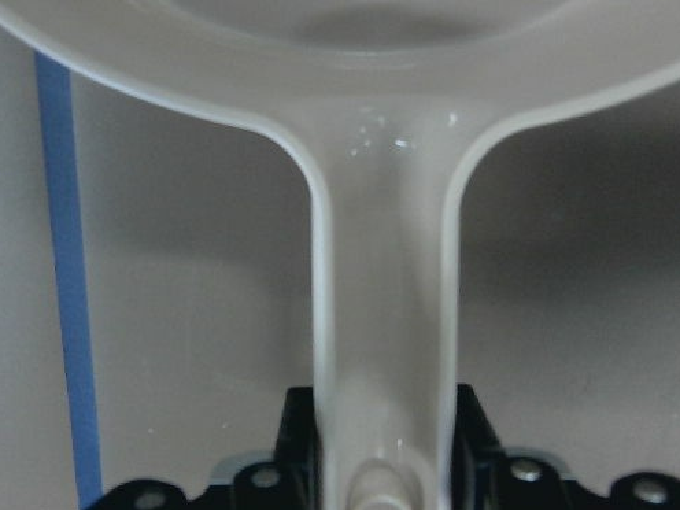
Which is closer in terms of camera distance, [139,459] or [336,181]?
[336,181]

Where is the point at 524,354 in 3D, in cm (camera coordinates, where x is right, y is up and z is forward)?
(6.2, -3.3, 21.5)

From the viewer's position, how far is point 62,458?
231mm

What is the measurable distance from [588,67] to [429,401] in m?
0.091

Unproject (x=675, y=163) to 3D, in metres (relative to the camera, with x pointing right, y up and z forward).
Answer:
(0.100, 0.027, 0.193)

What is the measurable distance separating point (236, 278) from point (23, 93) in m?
0.083

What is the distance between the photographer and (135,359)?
21.7cm

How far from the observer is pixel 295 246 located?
20.2 centimetres

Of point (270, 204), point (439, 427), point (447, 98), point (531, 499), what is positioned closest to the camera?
point (531, 499)

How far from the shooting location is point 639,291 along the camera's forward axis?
0.679 ft

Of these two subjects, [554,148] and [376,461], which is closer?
[376,461]

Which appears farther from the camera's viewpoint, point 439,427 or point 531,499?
point 439,427

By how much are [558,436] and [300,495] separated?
15.0 centimetres

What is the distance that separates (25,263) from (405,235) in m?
0.126

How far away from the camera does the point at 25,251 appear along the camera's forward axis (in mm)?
204

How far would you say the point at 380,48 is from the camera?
0.184 m

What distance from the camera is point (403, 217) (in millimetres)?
160

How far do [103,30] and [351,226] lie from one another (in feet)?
0.259

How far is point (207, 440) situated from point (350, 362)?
97mm

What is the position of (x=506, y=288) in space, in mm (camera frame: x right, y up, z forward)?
(54, -11, 207)

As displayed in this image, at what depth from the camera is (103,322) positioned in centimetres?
21.2

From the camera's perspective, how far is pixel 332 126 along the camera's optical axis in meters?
0.167

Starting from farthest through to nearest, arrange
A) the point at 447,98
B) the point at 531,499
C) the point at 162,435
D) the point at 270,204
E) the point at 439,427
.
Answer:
the point at 162,435 → the point at 270,204 → the point at 447,98 → the point at 439,427 → the point at 531,499
